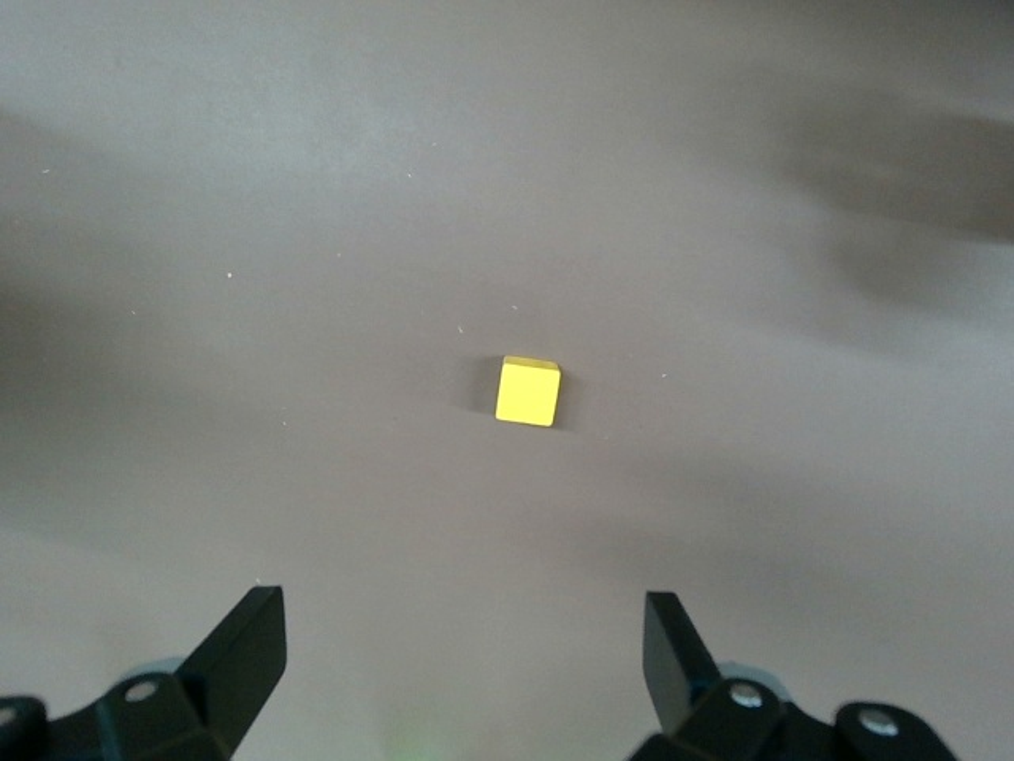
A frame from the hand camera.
What would you say the width of the yellow block is? Tell me briefly.
4.9 centimetres wide.
